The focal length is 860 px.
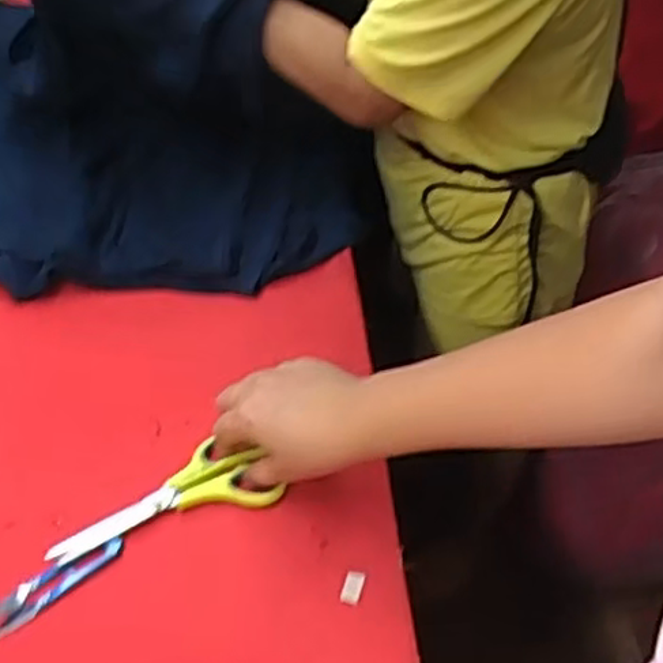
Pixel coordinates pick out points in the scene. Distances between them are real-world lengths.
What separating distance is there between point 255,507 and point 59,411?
0.666 feet

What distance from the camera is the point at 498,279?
104.3cm

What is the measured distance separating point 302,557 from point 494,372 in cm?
22.9

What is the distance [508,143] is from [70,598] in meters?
0.61

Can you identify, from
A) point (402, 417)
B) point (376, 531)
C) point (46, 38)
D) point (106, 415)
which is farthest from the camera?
point (46, 38)

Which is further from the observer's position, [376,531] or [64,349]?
[64,349]

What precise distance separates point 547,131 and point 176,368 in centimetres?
47.0

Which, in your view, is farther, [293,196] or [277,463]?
[293,196]

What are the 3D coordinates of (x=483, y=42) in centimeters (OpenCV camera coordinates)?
(14.0, -26.5, 78.3)

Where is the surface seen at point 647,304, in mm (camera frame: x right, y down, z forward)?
(176, -15, 476)

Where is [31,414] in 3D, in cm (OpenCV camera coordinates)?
(-25.6, 7.1, 75.1)

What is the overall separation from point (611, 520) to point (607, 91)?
2.796 feet

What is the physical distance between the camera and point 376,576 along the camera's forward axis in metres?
0.64

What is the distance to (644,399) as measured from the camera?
46.5 centimetres

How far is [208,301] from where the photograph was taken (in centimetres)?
83.9

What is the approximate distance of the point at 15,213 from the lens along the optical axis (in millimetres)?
874

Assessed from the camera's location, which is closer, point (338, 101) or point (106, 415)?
point (106, 415)

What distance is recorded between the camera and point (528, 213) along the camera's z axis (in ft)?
3.23

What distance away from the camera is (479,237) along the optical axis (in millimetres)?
1002

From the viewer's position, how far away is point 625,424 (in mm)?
489

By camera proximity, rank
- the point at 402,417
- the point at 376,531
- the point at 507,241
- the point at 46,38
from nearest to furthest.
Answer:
the point at 402,417, the point at 376,531, the point at 46,38, the point at 507,241

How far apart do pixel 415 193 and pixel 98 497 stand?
0.53m

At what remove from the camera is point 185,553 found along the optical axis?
2.133ft
